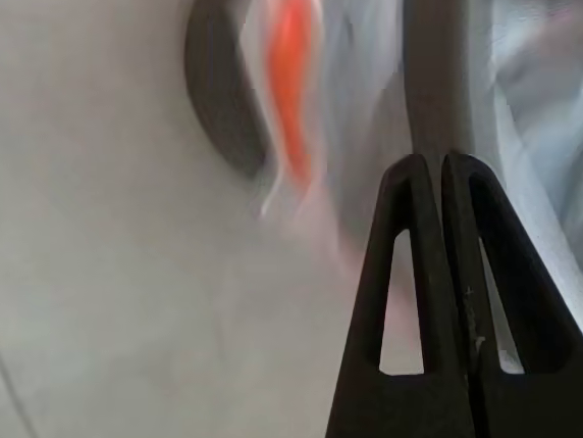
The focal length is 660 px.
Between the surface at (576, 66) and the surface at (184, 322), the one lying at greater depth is the surface at (184, 322).
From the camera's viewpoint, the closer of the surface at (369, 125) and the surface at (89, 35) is the surface at (369, 125).
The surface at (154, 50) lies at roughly 0.384 metres from the camera.
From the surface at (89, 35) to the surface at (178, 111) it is 0.062 metres.
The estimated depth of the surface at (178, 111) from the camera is 0.395 metres.
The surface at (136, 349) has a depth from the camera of 0.408 metres.
